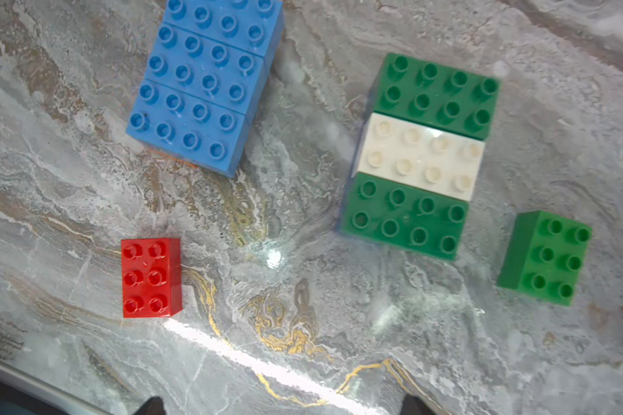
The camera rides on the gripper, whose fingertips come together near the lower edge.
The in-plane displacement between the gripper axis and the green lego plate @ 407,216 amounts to 2.7 inches to the right and 1.1 inches up.
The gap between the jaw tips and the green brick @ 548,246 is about 7.3 inches.
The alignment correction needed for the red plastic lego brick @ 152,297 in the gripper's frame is 3.2 inches to the left and 0.9 inches down.
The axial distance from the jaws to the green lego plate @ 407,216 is 3.6 inches.
